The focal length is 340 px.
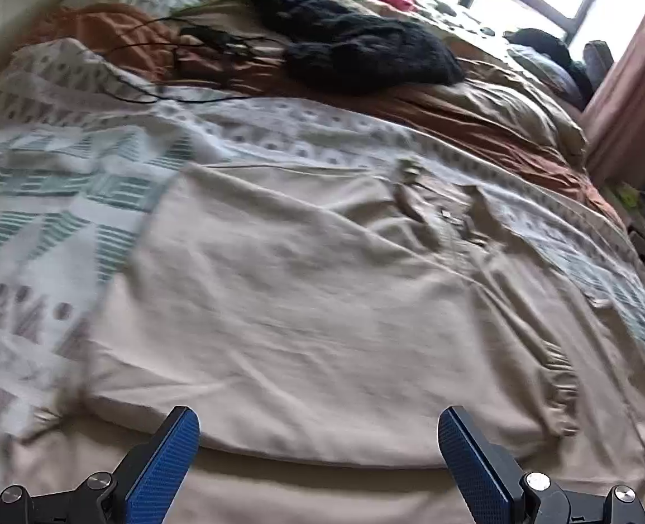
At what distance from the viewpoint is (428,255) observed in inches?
14.43

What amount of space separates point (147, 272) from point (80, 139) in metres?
0.29

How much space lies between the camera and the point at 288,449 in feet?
0.62

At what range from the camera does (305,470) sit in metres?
0.19

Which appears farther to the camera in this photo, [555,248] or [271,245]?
[555,248]

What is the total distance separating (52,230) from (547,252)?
0.66 meters

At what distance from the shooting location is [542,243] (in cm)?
49.0

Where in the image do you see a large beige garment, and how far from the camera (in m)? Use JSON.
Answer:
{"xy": [313, 290], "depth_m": 0.290}

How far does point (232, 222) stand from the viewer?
0.31 meters

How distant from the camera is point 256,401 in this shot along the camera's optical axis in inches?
8.32

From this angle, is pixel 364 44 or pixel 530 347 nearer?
pixel 530 347

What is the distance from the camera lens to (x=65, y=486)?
130mm

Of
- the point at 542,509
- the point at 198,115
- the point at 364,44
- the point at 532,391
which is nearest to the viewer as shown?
the point at 542,509

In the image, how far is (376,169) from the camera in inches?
16.79

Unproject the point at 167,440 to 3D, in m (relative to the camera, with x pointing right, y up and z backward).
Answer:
(-0.045, -0.050, -0.081)

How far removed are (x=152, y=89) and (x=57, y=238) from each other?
362mm

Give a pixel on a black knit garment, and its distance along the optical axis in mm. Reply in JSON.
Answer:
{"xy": [358, 49], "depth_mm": 556}

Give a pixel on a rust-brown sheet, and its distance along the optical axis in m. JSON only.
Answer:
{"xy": [481, 116], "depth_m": 0.688}

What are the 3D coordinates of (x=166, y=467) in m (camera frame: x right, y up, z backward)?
(-0.044, -0.056, -0.076)

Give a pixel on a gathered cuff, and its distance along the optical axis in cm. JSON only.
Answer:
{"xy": [559, 374], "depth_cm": 27.0}

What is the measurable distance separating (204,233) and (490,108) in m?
0.76
